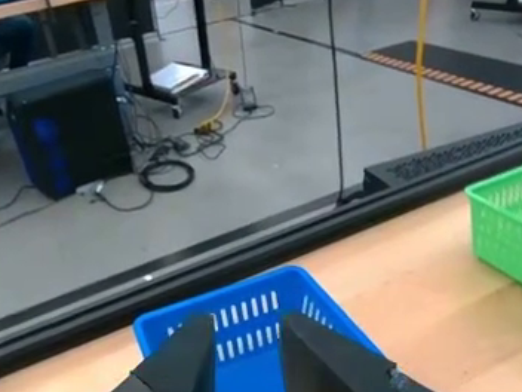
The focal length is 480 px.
1. In gripper-forward terms, how far away is the blue basket near (230, 331) from the tips?
A: 117 millimeters B: 179 millimeters C: 76 millimeters D: 275 millimeters
B
